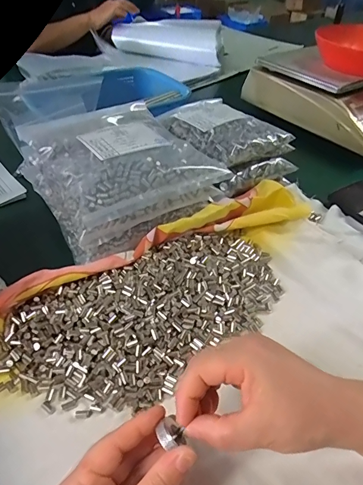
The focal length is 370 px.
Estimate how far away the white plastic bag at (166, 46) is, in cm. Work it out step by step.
Opposite edges: (112, 28), (222, 45)
Real size ~ 30.8 cm
Apparent size = sqrt((222 - 112)**2 + (45 - 28)**2) = 111 px
Distance from the camera = focal length * real size / apparent size = 370 * 30.8 / 111 = 102.7 cm
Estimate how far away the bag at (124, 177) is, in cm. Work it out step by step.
Opposite edges: (74, 258), (228, 170)
Real size ~ 23.3 cm
Apparent size = sqrt((228 - 74)**2 + (258 - 170)**2) = 177 px
Distance from the camera = focal length * real size / apparent size = 370 * 23.3 / 177 = 48.7 cm
